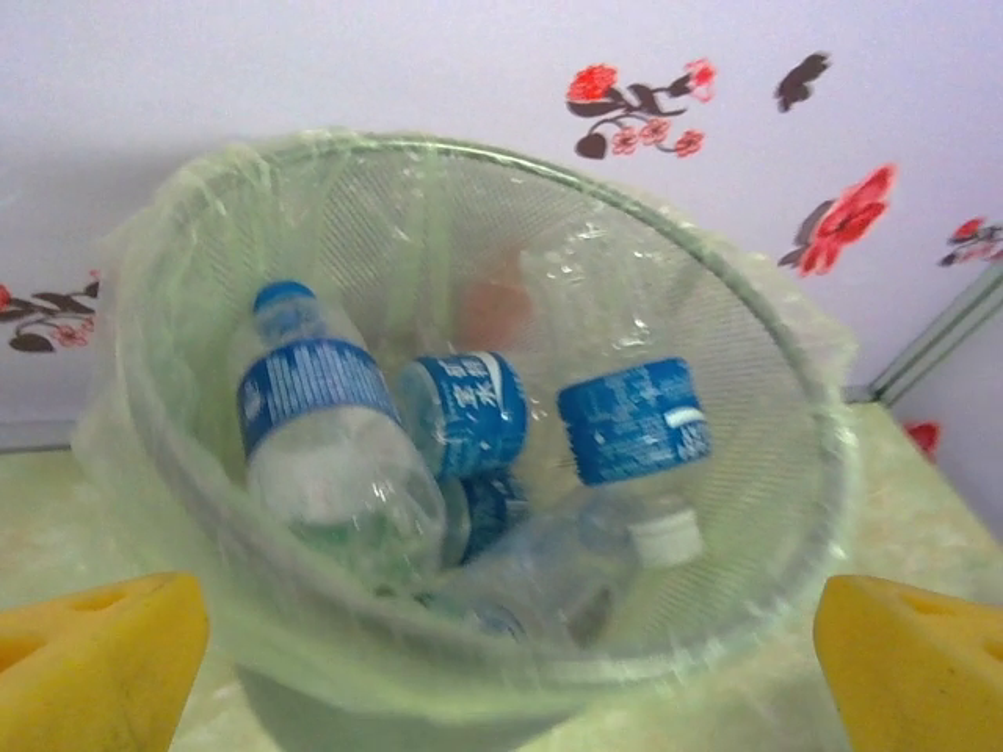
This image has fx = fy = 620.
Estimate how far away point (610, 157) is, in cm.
44.1
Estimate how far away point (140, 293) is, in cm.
18.0
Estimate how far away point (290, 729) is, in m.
0.316
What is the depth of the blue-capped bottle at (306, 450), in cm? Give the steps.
Physical size: about 5.3 cm
Endpoints: (248, 480), (394, 408)
Size in pixels = sqrt((394 - 248)^2 + (480 - 408)^2) = 163 px
Distance from the camera = focal length * physical size / size in pixels = 620 * 5.3 / 163 = 20.2 cm
